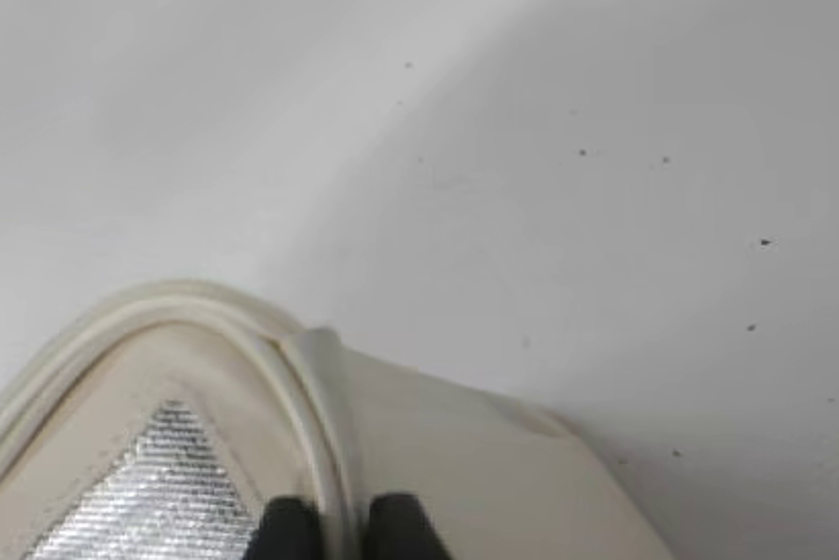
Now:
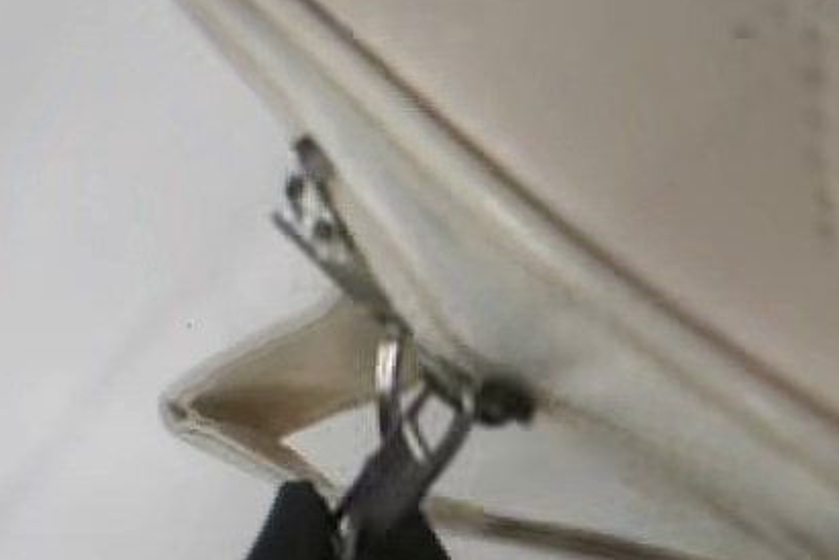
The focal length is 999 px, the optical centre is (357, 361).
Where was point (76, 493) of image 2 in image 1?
out of view
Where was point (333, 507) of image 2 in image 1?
on the gripper
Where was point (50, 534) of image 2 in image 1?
out of view
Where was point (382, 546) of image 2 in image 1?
on the gripper
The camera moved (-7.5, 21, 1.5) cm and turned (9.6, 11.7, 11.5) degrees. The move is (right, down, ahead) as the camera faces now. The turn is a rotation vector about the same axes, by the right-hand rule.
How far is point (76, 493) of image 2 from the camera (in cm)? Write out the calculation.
Match in image 1: out of view, so can't triangulate
Depth by eye ≈ 18.6 cm
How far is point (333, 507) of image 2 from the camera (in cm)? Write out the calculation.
Match in image 1: it moves with the camera, so can't triangulate
Depth by eye ≈ 11.0 cm
